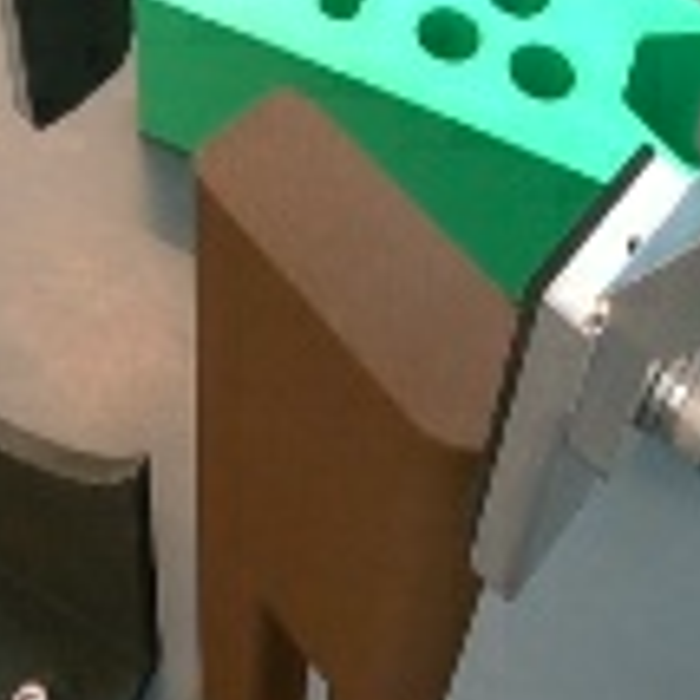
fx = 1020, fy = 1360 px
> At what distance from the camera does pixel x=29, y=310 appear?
roughly 339 millimeters
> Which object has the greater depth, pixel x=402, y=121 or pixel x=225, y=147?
pixel x=402, y=121
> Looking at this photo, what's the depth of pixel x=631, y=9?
roughly 364 millimeters
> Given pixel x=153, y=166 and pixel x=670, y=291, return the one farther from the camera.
pixel x=153, y=166
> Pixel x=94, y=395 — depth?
roughly 325 millimeters
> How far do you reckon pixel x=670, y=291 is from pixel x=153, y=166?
roughly 296 millimeters
